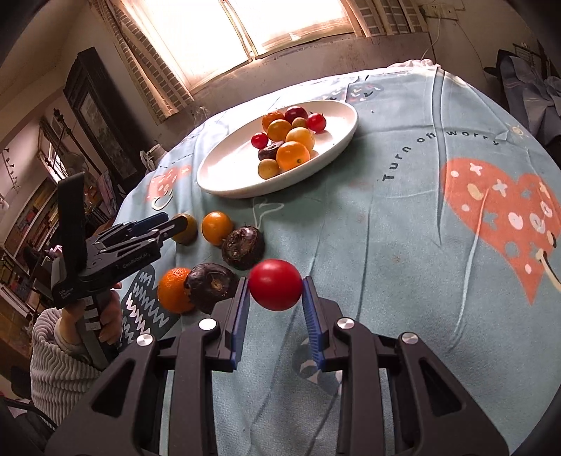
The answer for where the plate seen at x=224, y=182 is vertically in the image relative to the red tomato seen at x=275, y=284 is up.
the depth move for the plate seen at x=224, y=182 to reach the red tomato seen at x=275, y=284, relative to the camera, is closer
